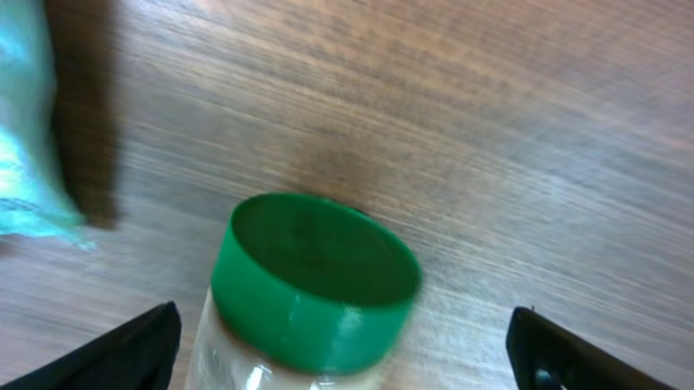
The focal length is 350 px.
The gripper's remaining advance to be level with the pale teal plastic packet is 39 mm.
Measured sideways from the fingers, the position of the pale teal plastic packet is 110 mm left.
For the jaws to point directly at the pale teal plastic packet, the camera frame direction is up.
